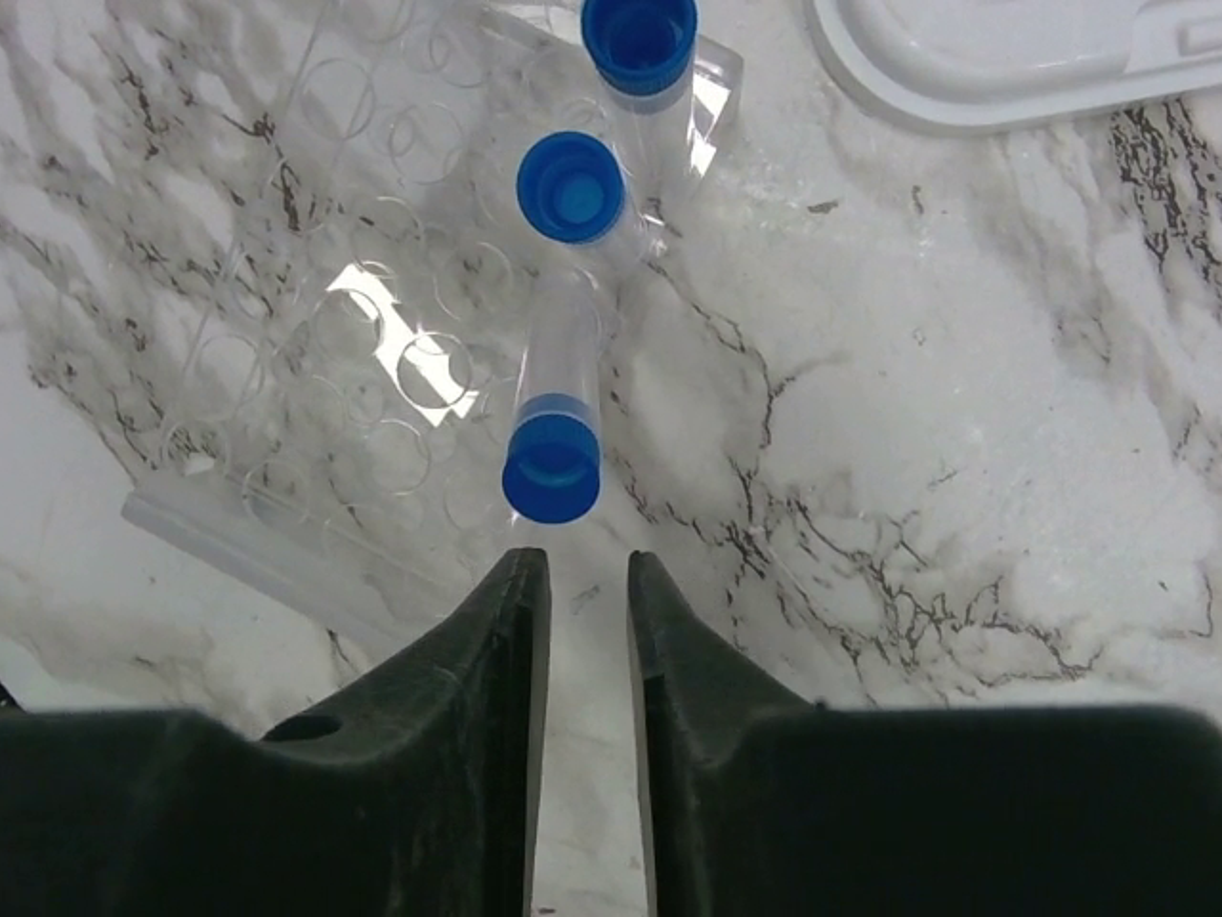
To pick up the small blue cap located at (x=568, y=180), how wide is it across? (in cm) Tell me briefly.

1.3 cm

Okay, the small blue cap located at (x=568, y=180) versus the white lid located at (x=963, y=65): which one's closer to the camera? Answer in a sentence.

The small blue cap is nearer the lens.

